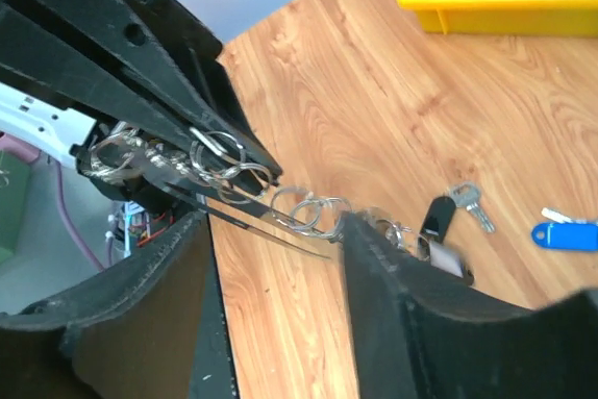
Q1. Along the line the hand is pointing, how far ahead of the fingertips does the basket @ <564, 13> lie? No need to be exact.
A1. 28 cm

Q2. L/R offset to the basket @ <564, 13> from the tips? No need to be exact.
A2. 27 cm to the right

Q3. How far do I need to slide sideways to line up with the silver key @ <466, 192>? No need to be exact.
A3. 18 cm to the right

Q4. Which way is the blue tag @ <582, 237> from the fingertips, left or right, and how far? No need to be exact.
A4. 24 cm to the right

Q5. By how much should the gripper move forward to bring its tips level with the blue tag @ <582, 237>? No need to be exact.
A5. 9 cm

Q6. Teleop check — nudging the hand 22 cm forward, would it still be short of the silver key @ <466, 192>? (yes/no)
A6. no

